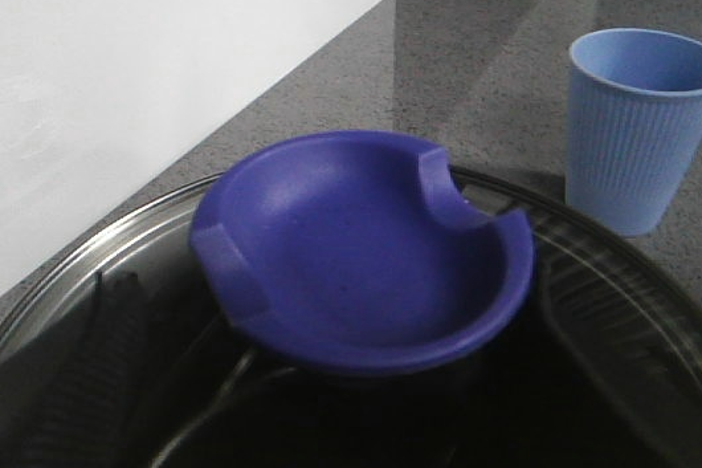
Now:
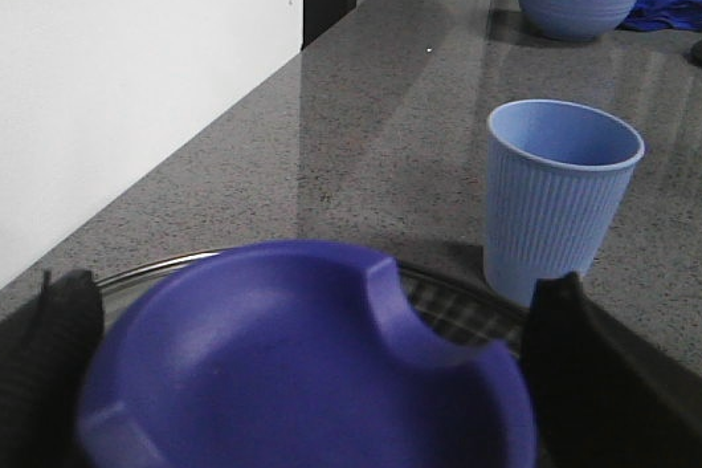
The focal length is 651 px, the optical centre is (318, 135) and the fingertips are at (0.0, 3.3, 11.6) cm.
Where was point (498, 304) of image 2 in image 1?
[552, 207]
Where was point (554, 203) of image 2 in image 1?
[632, 129]
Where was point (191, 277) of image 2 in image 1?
[278, 152]
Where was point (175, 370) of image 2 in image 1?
[263, 216]
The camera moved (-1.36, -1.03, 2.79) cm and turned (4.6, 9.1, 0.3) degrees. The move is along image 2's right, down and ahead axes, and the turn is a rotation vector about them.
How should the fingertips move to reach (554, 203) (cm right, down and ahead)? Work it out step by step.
In image 1: (632, 129)
Lens distortion: small
Without the rotation = (632, 129) rotated by (-4.6, -9.1, -0.3) degrees = (513, 179)
Disparity in x = 513 − 554 = -41 px
Pixels from centre = 513 − 318 = 195 px
Depth = (focal length × move right − pixels from centre × move ahead) ÷ disparity = (651 × (-1.36) − 195 × 2.79) ÷ (-41) = (-885.36 − 544.05) ÷ (-41) = -1429.41 ÷ (-41) = 34.9 cm
Right of the camera ≈ 12.5 cm
Down from the camera ≈ 3.6 cm
From the fingertips = (right, down, depth) − fingertips = (12.5, 3.6, 34.9) − (0.0, 3.3, 11.6) = (12.5, 0.3, 23.3) cm
Between the fingers? no
